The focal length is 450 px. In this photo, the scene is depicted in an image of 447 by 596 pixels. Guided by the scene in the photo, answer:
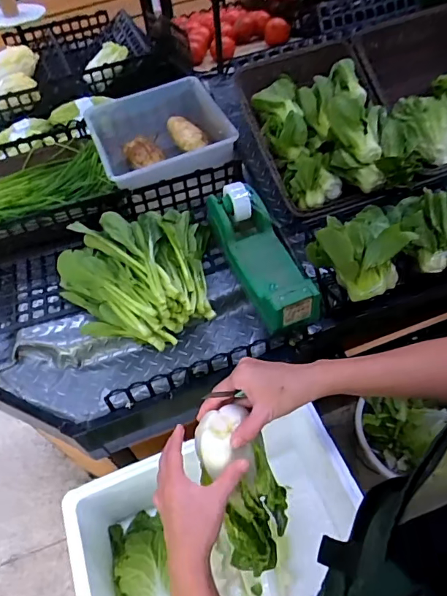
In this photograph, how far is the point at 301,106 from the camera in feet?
3.287

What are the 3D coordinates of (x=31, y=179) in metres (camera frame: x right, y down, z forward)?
(-0.493, -0.304, 1.151)

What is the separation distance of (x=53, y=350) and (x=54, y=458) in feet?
2.878

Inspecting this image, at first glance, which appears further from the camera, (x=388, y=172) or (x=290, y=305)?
(x=388, y=172)

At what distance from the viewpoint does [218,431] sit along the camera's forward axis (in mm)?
498

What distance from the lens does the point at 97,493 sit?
92.7 centimetres

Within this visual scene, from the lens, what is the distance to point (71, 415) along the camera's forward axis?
32.80 inches

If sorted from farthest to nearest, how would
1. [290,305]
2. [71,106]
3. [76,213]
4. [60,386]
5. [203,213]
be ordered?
[71,106]
[203,213]
[76,213]
[60,386]
[290,305]

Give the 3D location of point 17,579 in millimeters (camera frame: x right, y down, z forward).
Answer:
(-637, 869, 1389)

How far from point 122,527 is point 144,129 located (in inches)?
40.81

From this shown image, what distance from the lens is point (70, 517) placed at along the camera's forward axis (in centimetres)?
90.9

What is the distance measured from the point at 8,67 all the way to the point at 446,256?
1361 mm

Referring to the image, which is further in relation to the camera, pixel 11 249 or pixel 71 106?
pixel 71 106

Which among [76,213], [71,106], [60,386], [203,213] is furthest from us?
[71,106]

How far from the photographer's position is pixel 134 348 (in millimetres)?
914

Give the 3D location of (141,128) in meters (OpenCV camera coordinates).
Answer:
(-0.228, -0.471, 1.248)

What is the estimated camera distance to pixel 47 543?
1447 mm

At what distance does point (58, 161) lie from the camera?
1174 millimetres

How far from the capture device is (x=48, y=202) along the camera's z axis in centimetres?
104.7

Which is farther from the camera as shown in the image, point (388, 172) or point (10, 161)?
point (10, 161)

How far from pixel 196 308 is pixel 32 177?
2.027 ft

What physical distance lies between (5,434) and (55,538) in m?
0.431

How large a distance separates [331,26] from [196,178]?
0.655 meters
